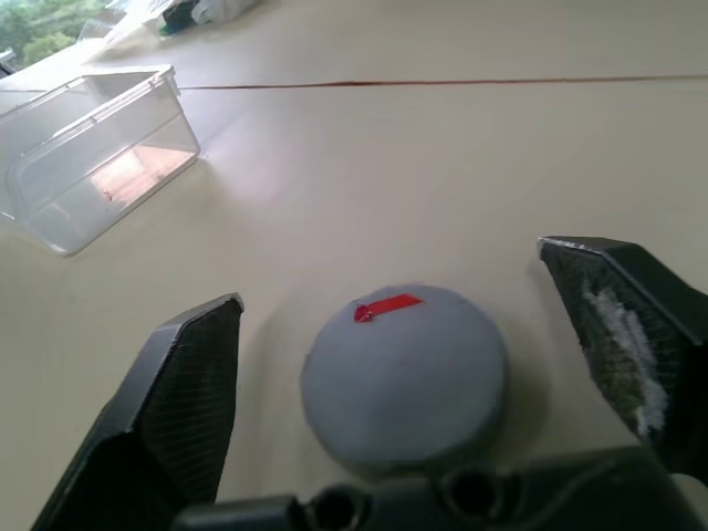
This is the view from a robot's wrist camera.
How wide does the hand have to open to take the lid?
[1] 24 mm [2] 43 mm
[2] 43 mm
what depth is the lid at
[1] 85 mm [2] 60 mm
[1] 85 mm
